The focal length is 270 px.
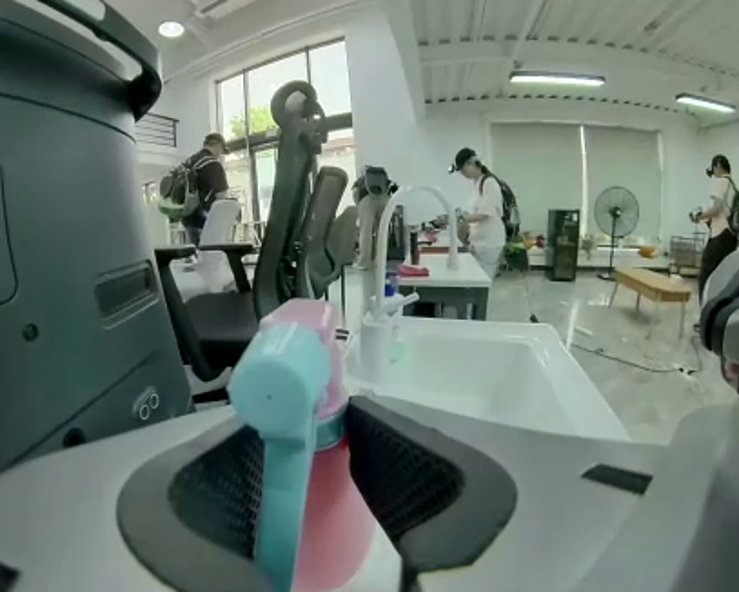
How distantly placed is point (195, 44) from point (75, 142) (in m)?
6.644

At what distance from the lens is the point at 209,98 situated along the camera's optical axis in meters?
4.332

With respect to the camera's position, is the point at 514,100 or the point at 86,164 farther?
the point at 514,100

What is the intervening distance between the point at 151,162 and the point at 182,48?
258.0 centimetres

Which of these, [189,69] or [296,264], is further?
[189,69]

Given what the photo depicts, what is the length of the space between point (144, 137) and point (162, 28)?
2.184 meters

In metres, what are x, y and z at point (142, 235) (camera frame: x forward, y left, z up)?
(0.293, 0.315, 0.082)

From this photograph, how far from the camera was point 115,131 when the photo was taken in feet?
0.691

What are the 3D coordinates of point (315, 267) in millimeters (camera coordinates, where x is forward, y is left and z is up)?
(1246, 250, 130)

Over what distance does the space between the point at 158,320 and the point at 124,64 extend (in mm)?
369

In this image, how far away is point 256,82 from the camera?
434.4cm

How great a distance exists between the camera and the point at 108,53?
0.151 meters

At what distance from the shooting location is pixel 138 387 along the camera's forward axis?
27.0 cm

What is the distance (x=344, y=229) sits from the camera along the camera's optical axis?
1.652m

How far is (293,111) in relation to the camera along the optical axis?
0.589m

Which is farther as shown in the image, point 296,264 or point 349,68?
point 349,68

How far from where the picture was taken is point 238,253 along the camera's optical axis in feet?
3.490

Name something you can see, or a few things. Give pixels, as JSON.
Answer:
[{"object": "bottle", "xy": [305, 482]}]
